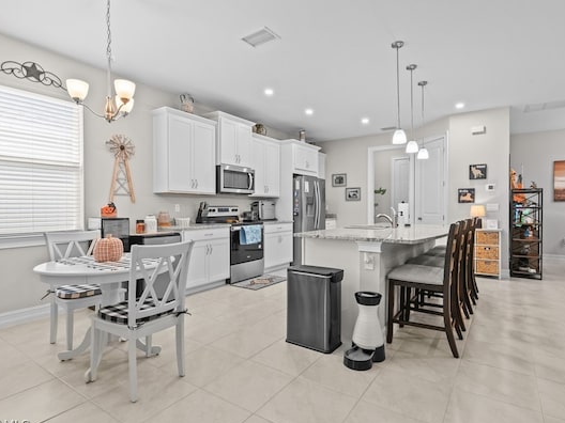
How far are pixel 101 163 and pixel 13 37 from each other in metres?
1.35

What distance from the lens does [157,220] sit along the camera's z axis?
4.36 meters

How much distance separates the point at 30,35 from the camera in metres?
3.12

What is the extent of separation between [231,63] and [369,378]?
3.34 metres

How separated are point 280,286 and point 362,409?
111 inches

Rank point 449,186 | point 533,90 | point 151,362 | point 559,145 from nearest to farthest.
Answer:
point 151,362, point 533,90, point 449,186, point 559,145

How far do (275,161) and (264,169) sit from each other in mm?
351

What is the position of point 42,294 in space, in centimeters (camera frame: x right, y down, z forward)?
(-244, 84, 341)

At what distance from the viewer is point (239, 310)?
3.55m

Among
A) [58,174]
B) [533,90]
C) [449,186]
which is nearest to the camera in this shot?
[58,174]

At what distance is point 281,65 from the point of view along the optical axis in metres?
3.65

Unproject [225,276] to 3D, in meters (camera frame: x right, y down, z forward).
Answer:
(-0.81, 0.93, 4.65)

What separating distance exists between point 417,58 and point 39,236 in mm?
4331

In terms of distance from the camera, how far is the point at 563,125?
613 cm

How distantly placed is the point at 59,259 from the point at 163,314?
4.01 feet

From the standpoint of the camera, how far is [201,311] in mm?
3521

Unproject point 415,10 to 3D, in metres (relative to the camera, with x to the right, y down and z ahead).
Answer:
(1.09, -1.65, 2.57)

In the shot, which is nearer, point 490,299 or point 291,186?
point 490,299

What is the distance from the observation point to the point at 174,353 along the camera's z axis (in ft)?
8.21

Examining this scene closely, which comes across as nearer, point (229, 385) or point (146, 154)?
point (229, 385)

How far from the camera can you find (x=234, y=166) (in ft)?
16.5

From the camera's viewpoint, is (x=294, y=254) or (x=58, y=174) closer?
(x=58, y=174)

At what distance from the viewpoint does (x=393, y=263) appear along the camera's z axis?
9.18 ft
